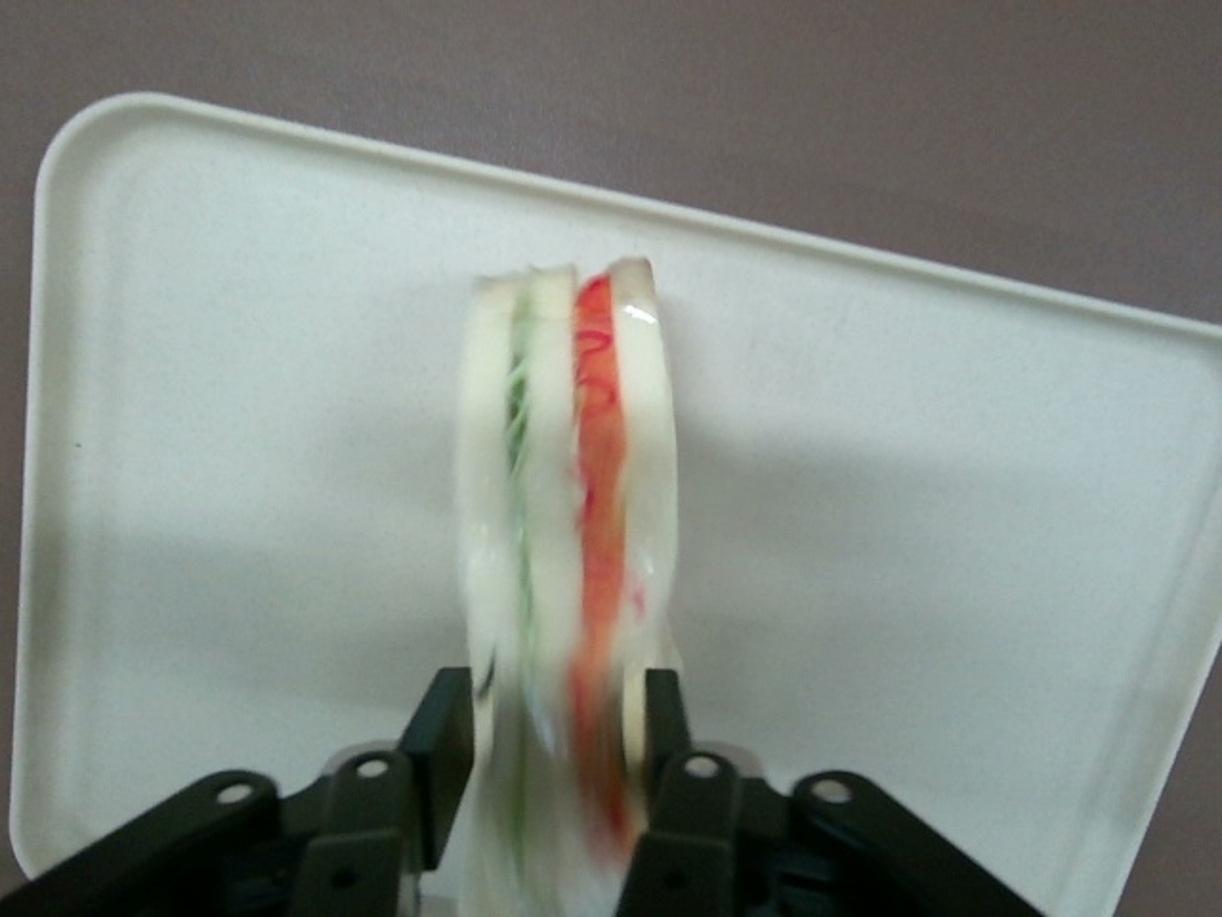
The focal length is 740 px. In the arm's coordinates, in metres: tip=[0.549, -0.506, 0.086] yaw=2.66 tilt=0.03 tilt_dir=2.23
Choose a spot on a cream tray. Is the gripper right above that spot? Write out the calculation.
Cream tray: at (230, 383)
Spot straight below the gripper: (561, 705)
Gap right in the image: about -0.102 m
Gap up in the image: about 0.068 m
Image right, in the arm's axes = (cos(yaw), sin(yaw)) = (cos(2.66), sin(2.66)) = (-0.886, 0.463)
Image up, in the arm's axes = (-sin(yaw), cos(yaw)) = (-0.463, -0.886)
Move = gap right * image right + gap up * image up = -0.102 * (-0.886, 0.463) + 0.068 * (-0.463, -0.886) = (0.059, -0.107) m
Goal = tip + move = (0.549, -0.506) + (0.059, -0.107) = (0.608, -0.613) m
Distance to move = sqrt(0.059^2 + (-0.107)^2) = 0.122 m
Lined up (within 0.02 m)? 0.122 >= 0.02, so no
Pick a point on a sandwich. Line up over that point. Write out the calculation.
Sandwich: at (573, 497)
Spot straight below the gripper: (561, 705)
Gap right in the image: about 0.003 m
Gap up in the image: about 0.047 m
Image right, in the arm's axes = (cos(yaw), sin(yaw)) = (cos(2.66), sin(2.66)) = (-0.886, 0.463)
Image up, in the arm's axes = (-sin(yaw), cos(yaw)) = (-0.463, -0.886)
Move = gap right * image right + gap up * image up = 0.003 * (-0.886, 0.463) + 0.047 * (-0.463, -0.886) = (-0.024, -0.040) m
Goal = tip + move = (0.549, -0.506) + (-0.024, -0.040) = (0.525, -0.546) m
Distance to move = sqrt((-0.024)^2 + (-0.040)^2) = 0.047 m
Already lined up (within 0.02 m)? 0.047 >= 0.02, so no
